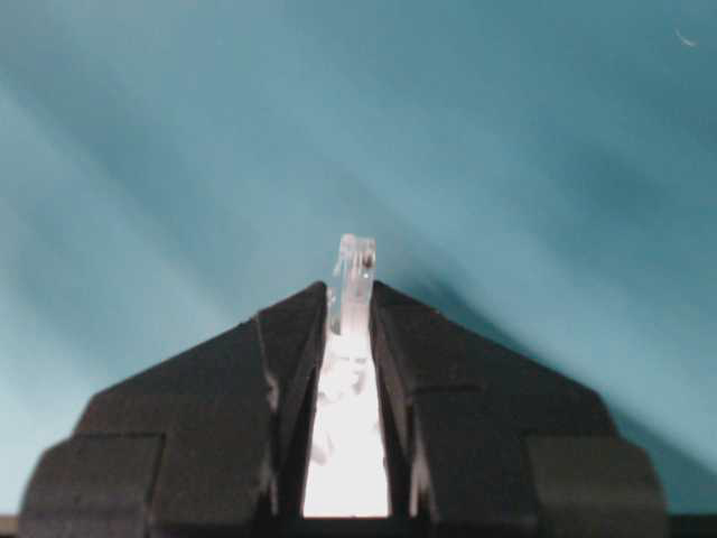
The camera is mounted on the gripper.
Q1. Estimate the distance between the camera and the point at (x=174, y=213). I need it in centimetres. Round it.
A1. 25 centimetres

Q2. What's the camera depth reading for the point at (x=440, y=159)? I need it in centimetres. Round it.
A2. 22 centimetres

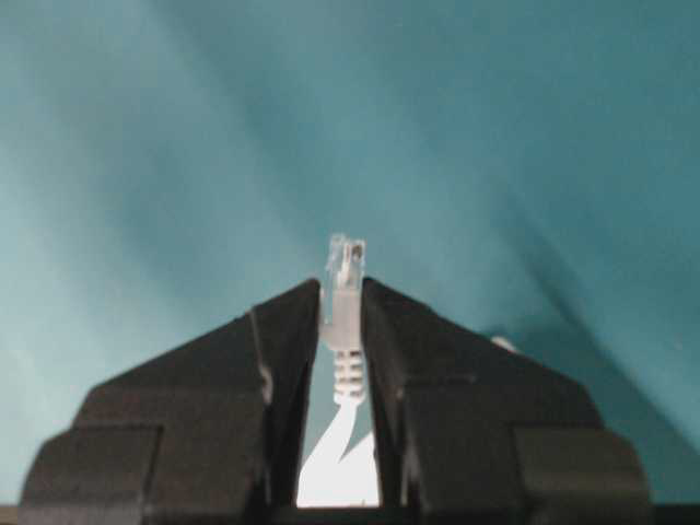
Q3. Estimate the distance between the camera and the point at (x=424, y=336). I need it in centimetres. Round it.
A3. 10 centimetres

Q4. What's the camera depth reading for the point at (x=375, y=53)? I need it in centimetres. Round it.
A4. 23 centimetres

